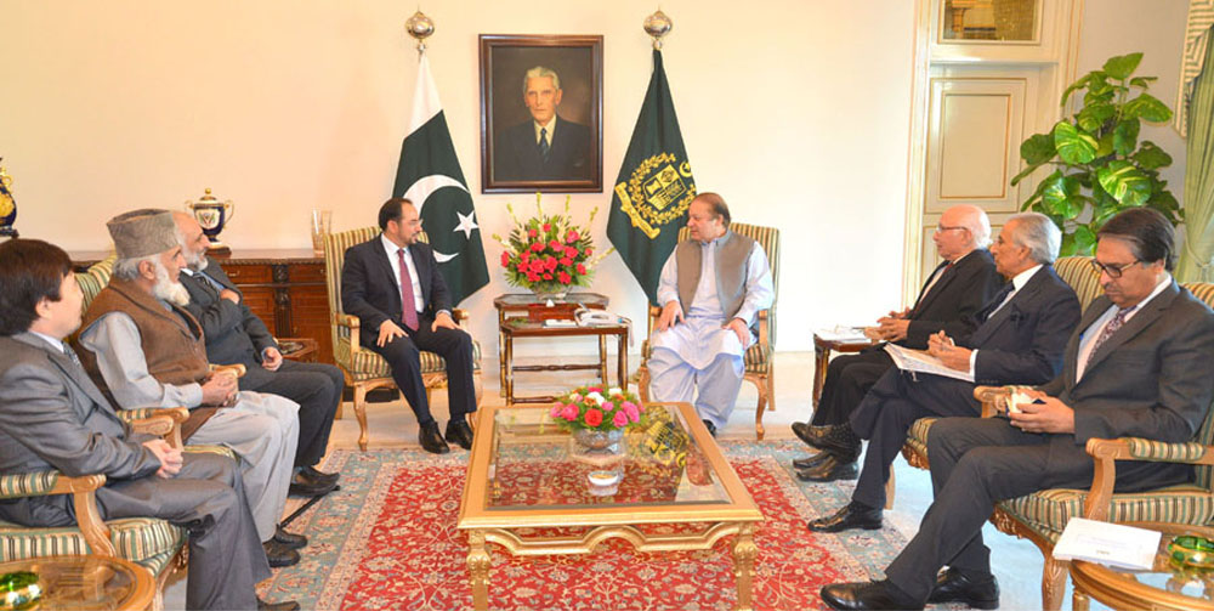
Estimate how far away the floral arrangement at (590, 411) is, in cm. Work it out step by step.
Edge pixels: (552, 406), (643, 410)
Actual span: about 35.1 cm
Span in pixels = sqrt((643 - 552)^2 + (410 - 406)^2) = 91 px
Focal length: about 910 px
Distance from the camera = focal length * actual span / span in pixels = 910 * 35.1 / 91 = 351.0 cm
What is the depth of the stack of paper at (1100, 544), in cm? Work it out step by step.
Edge pixels: (1059, 537), (1158, 551)
Actual span: about 25.4 cm
Span in pixels = sqrt((1158 - 1059)^2 + (551 - 537)^2) = 100 px
Distance from the camera = focal length * actual span / span in pixels = 910 * 25.4 / 100 = 231.1 cm
